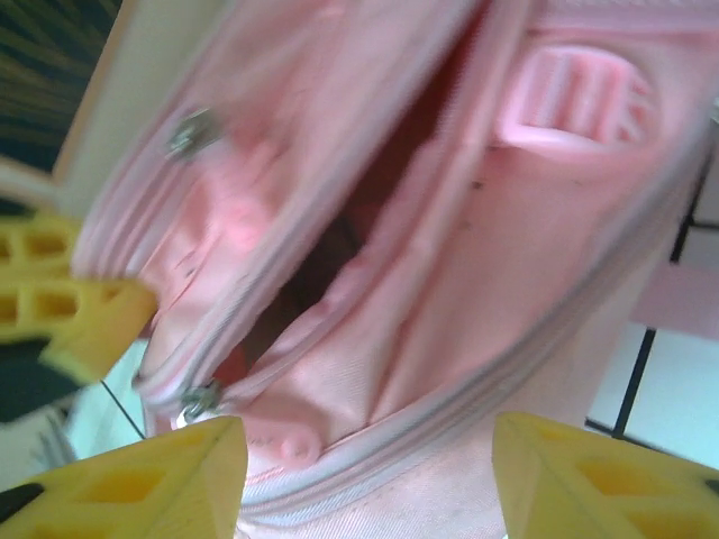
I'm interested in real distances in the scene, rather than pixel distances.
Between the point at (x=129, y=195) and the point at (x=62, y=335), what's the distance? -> Around 4.3cm, point to point.
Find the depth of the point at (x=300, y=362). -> Roughly 13.1cm from the viewpoint.
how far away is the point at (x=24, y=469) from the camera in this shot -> Somewhere near 65.7cm.
